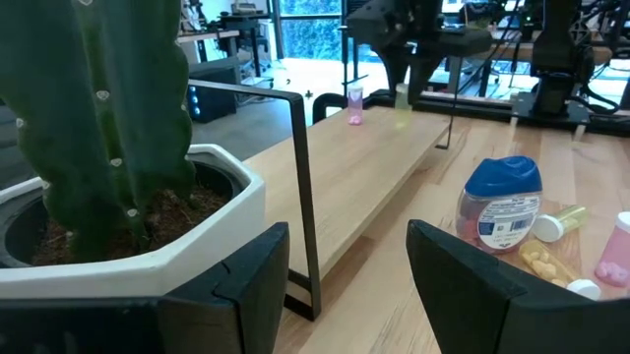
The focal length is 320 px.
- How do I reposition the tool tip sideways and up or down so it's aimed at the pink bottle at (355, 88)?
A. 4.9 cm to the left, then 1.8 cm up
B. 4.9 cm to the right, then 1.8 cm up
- B. 4.9 cm to the right, then 1.8 cm up
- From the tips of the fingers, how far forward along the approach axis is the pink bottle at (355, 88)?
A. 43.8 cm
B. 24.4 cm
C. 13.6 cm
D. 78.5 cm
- A. 43.8 cm
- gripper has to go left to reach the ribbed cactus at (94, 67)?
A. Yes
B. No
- A. Yes
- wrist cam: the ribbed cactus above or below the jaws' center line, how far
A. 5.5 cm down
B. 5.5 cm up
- B. 5.5 cm up
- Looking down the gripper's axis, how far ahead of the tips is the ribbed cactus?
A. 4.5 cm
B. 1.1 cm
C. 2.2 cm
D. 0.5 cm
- C. 2.2 cm
